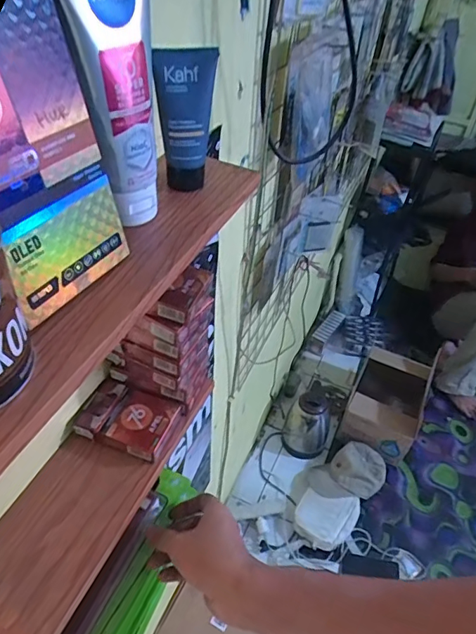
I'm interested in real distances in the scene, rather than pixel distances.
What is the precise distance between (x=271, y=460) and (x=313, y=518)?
0.789ft

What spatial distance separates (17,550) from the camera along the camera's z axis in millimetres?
403

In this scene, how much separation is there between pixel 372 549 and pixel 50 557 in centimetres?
123.3

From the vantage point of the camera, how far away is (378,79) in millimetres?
1170

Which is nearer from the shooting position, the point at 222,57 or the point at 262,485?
the point at 222,57

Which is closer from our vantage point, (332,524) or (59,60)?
(59,60)

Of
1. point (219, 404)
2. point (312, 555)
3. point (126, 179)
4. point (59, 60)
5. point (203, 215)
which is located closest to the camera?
point (59, 60)

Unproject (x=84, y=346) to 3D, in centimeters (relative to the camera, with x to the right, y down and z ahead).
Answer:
(-9.1, 1.8, 28.9)

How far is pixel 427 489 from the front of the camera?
1566mm

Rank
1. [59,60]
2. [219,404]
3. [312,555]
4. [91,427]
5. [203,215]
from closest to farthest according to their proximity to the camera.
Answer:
1. [59,60]
2. [203,215]
3. [91,427]
4. [219,404]
5. [312,555]

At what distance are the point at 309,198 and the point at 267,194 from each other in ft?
0.680

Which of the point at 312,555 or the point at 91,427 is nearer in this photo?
the point at 91,427

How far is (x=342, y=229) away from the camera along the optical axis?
1.974m

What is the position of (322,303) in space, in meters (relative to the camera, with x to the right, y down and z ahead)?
(0.346, -0.054, 1.972)

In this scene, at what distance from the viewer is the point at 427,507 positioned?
4.959ft

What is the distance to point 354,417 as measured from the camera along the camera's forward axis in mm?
1580

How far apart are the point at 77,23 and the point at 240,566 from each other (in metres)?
0.399

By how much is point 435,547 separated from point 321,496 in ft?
1.164

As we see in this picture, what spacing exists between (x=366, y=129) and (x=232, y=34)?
0.922m

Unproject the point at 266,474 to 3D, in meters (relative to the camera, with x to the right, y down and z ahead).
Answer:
(0.093, 0.509, 1.541)

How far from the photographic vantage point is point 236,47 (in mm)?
541

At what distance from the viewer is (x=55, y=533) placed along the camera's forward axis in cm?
41.4

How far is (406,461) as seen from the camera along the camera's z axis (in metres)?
1.604
